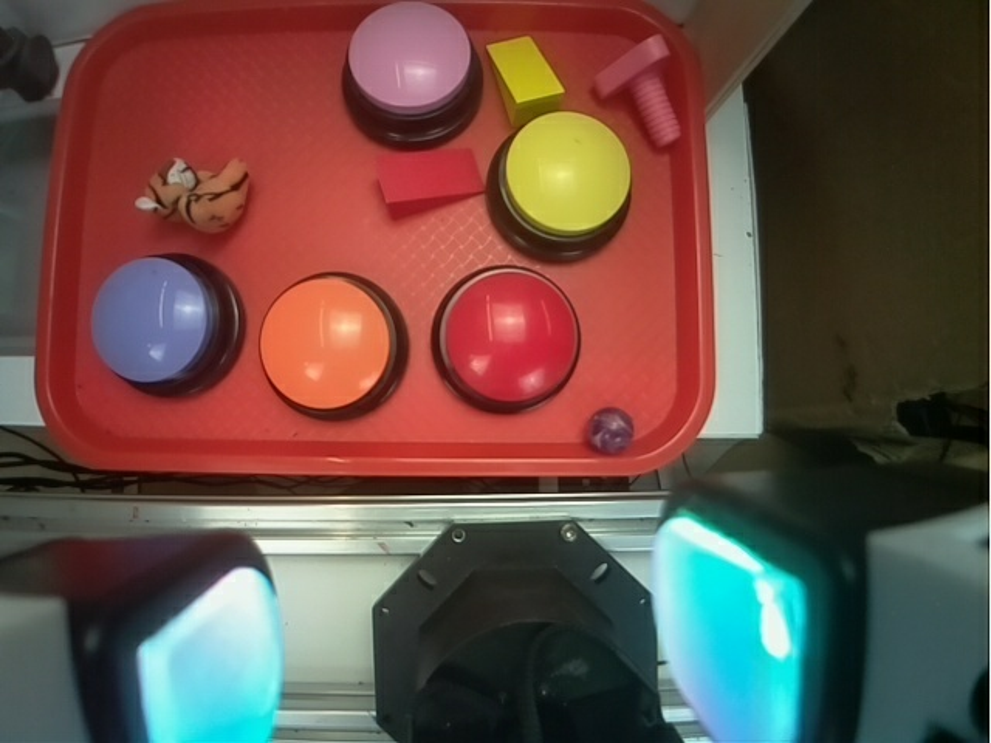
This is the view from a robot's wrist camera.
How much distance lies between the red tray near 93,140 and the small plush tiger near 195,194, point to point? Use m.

approximately 0.102 meters

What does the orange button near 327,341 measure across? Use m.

approximately 0.077 meters

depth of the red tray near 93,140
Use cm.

approximately 30.2 centimeters

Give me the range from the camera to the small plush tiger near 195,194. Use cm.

approximately 27.6 centimeters

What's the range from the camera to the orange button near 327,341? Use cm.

approximately 26.8 centimeters

